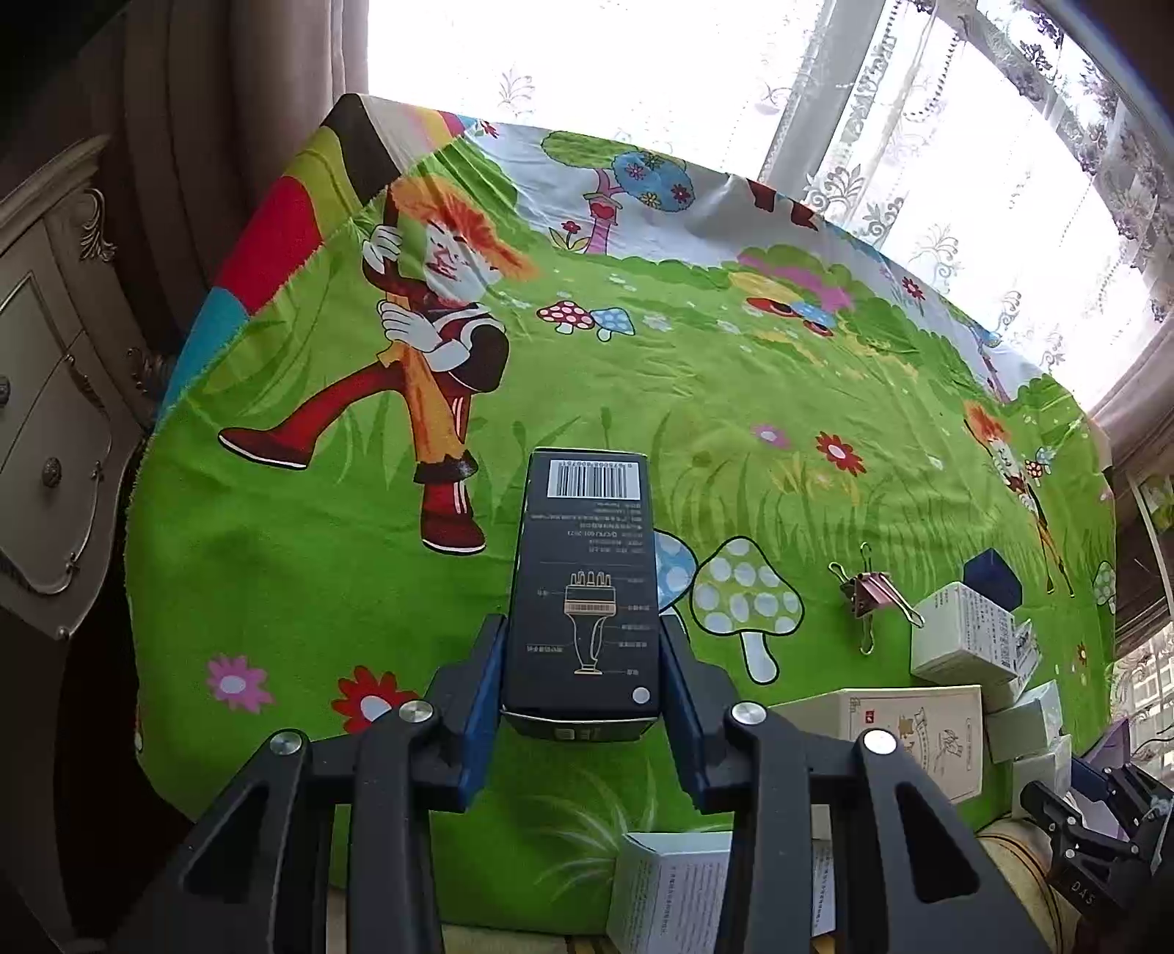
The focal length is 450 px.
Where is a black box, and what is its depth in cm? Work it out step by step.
Pixel: (585, 627)
Edges: (511, 591), (657, 599)
Apparent size = sqrt((657 - 511)^2 + (599 - 591)^2) = 146 px
True size: about 3.7 cm
Distance from the camera = focal length * true size / apparent size = 450 * 3.7 / 146 = 11.4 cm
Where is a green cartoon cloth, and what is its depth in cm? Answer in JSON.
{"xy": [401, 326], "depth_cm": 21.7}
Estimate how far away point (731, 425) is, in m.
0.251
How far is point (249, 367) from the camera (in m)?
0.141
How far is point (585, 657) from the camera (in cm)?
10.4
